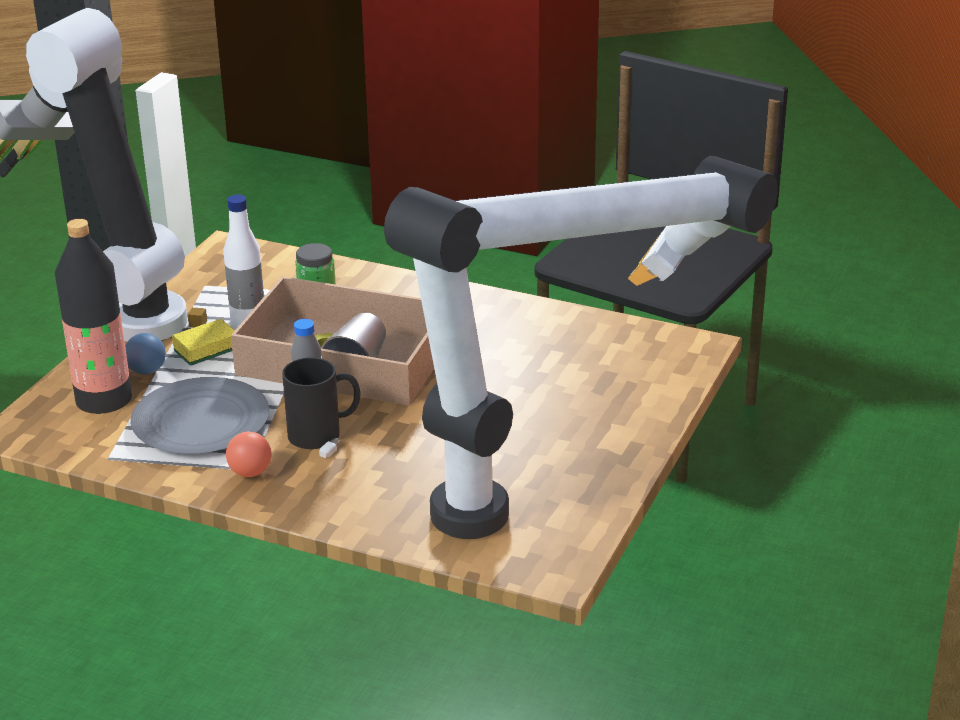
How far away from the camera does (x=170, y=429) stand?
2703mm

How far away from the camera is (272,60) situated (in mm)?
5526

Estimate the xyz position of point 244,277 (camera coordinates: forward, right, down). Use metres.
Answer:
(2.905, -0.388, -0.136)

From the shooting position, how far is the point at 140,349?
9.195 ft

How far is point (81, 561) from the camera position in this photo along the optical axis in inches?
154.04

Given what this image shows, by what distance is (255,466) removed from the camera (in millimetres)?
2568

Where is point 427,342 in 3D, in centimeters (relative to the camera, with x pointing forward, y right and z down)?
(279.4, -8.3, -2.8)

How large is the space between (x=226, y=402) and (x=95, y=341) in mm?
226

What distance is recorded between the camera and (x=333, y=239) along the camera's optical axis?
5.179 metres

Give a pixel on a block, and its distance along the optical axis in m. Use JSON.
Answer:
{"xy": [197, 317], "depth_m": 2.956}

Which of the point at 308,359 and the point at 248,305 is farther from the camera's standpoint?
the point at 248,305

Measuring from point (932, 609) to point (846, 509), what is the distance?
0.373 m

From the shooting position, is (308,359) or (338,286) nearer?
(308,359)

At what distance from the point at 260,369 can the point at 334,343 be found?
12.5cm

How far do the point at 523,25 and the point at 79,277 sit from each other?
2341 mm

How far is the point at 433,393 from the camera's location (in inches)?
94.88

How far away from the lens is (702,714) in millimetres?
3479
